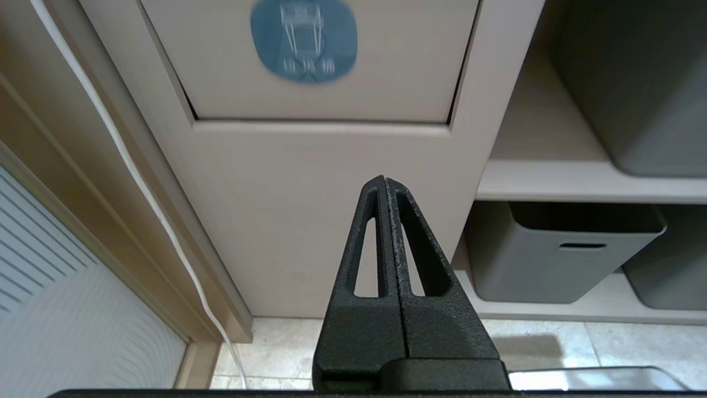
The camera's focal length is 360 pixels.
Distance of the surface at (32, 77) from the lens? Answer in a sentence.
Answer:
The surface at (32, 77) sits about 31.6 cm away.
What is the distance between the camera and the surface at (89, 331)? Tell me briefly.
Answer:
44.3 cm.
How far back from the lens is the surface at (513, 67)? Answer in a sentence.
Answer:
The depth is 34.0 cm.
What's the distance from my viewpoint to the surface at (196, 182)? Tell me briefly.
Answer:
Looks like 48.6 cm.
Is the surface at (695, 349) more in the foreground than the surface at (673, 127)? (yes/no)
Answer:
no
